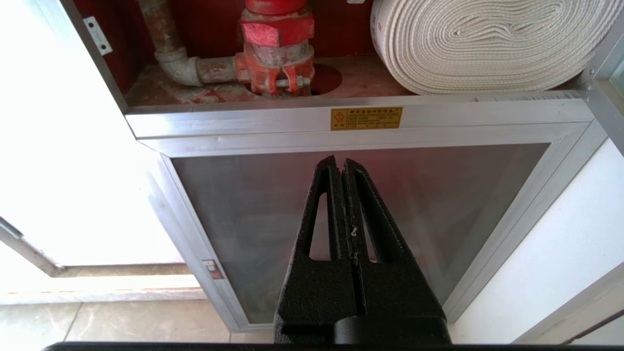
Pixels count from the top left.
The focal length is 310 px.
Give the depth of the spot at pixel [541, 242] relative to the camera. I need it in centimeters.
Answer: 59 cm
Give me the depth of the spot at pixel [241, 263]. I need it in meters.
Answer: 0.68 m
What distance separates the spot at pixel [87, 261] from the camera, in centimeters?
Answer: 109 cm
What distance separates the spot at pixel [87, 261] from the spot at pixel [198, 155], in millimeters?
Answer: 927 mm
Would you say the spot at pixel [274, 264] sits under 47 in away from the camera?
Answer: yes
